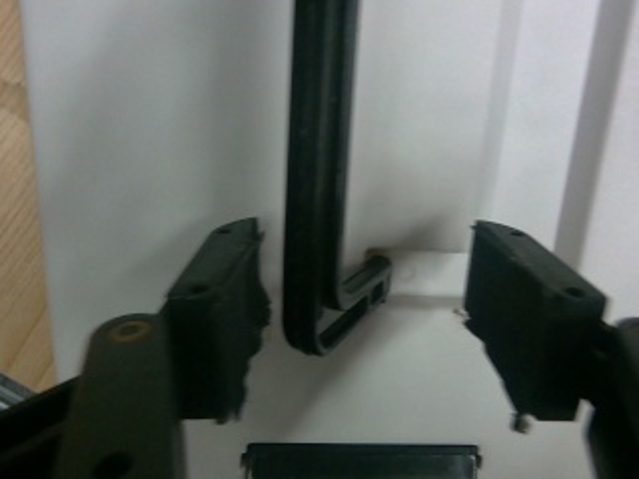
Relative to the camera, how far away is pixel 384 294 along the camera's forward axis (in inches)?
4.59

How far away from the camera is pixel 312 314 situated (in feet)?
0.26

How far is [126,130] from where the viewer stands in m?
0.11

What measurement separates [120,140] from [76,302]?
0.05 m

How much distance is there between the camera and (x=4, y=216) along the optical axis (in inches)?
5.23

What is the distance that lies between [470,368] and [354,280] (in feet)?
0.18

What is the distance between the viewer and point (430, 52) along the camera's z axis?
0.366 feet

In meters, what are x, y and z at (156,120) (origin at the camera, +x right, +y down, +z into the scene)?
(-0.042, -0.031, 0.112)

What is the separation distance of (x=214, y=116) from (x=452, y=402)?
10.9 centimetres

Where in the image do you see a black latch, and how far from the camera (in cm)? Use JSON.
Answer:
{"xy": [316, 198], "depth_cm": 7.2}

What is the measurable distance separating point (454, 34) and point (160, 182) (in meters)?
0.09

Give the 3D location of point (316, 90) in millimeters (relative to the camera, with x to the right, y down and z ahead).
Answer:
(0, -24, 69)

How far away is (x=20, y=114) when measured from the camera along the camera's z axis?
12.7 cm

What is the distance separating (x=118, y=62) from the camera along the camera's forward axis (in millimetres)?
109

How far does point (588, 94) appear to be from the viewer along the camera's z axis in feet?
0.38
